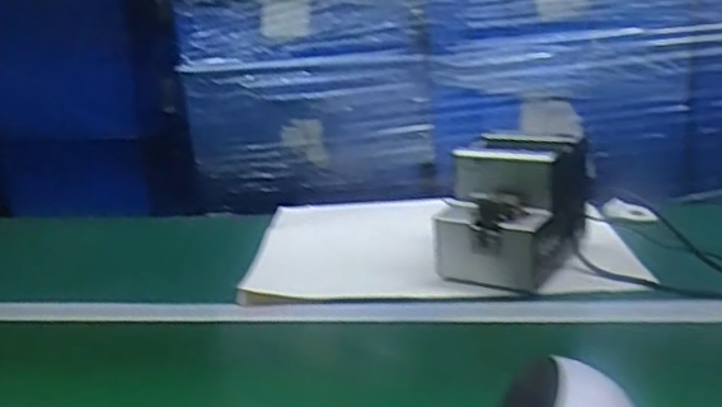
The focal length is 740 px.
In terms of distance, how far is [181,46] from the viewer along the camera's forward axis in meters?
1.23

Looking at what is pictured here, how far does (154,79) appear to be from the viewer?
2.19 m

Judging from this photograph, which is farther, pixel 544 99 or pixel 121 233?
pixel 121 233

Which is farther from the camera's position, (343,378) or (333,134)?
(343,378)

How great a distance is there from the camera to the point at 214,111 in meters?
1.25

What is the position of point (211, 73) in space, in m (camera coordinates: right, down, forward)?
(-0.248, -0.216, 1.236)

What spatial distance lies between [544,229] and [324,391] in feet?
2.26

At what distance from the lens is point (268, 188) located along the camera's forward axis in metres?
1.29

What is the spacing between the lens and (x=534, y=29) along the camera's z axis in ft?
3.80

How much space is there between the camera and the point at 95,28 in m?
2.14

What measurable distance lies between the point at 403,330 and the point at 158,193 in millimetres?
1166

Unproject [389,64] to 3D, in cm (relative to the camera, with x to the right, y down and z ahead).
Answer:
(4.6, -22.3, 119.1)

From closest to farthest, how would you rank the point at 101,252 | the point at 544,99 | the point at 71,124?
the point at 544,99, the point at 101,252, the point at 71,124

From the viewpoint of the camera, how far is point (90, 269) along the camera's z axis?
131.8cm

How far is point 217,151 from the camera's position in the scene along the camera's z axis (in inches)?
49.76

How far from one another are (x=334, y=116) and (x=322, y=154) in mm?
71

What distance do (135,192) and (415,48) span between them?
136.4 cm

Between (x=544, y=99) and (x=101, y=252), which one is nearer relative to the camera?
(x=544, y=99)

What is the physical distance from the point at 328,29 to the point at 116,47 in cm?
116.7

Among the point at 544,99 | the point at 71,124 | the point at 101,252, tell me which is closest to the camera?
the point at 544,99

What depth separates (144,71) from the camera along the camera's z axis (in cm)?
216.7

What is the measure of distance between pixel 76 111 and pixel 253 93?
3.883 feet

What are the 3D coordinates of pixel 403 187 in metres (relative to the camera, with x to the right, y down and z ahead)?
(0.072, -0.027, 1.252)
